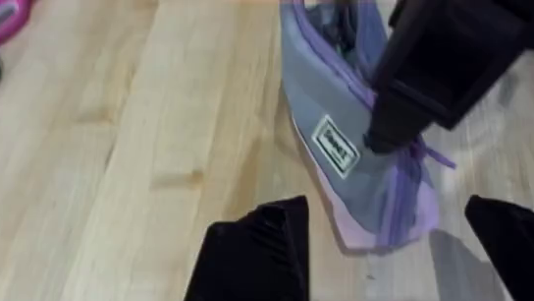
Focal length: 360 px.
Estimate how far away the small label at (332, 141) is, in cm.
24.2
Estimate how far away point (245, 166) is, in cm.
31.3
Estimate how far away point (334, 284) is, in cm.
26.9
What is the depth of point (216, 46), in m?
0.370
